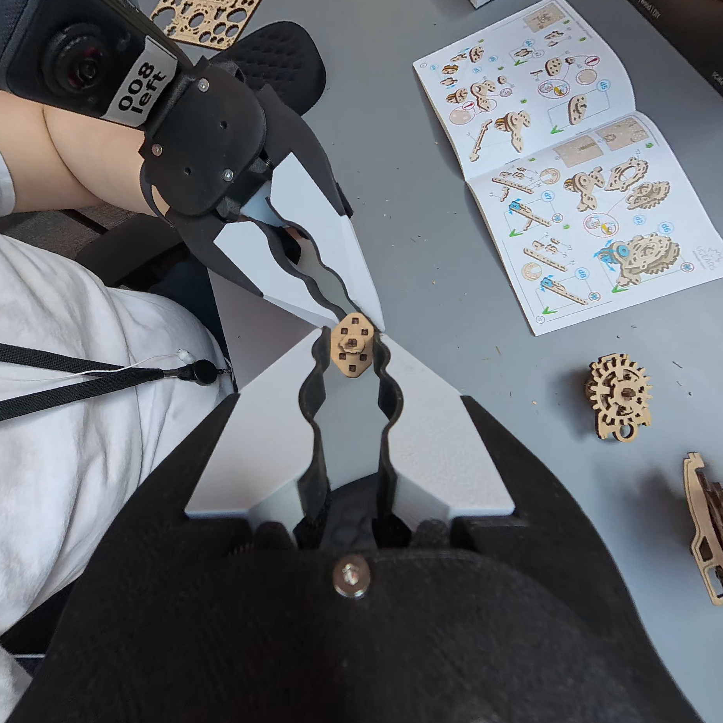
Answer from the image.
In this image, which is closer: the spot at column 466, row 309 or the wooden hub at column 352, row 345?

The wooden hub at column 352, row 345

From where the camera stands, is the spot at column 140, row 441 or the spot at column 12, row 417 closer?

The spot at column 12, row 417

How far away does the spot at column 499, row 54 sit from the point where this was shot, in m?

About 0.292m

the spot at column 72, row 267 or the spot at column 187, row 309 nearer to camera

The spot at column 72, row 267

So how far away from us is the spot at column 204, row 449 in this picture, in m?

About 0.077m

